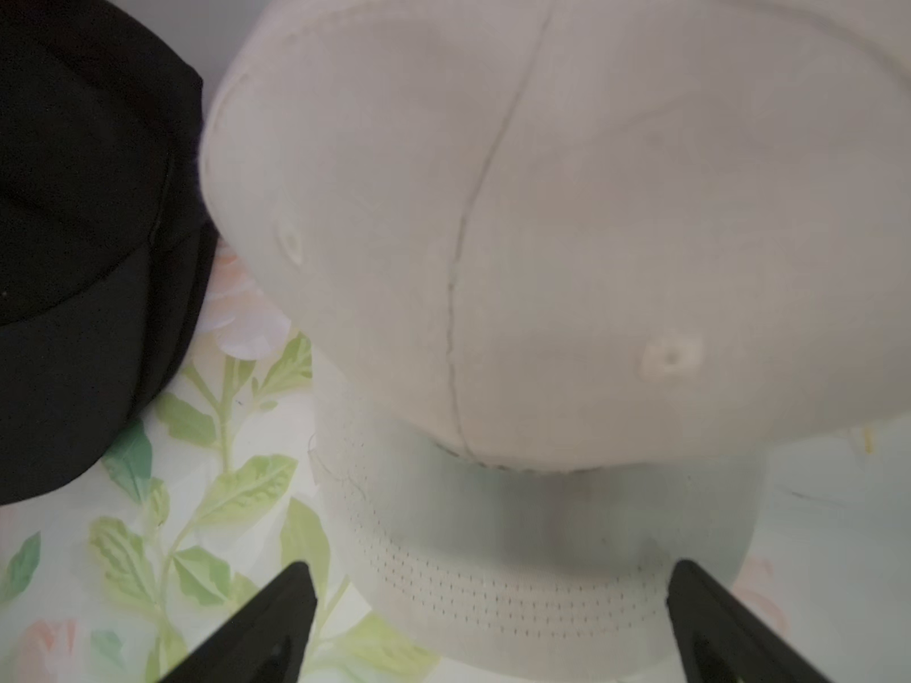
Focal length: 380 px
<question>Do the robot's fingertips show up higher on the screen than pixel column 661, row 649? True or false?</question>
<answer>true</answer>
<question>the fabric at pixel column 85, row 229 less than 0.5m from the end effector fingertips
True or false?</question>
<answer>true</answer>
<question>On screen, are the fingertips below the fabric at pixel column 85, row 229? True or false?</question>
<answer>true</answer>
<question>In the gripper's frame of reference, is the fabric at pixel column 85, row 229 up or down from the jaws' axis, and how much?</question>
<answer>0.061m up</answer>
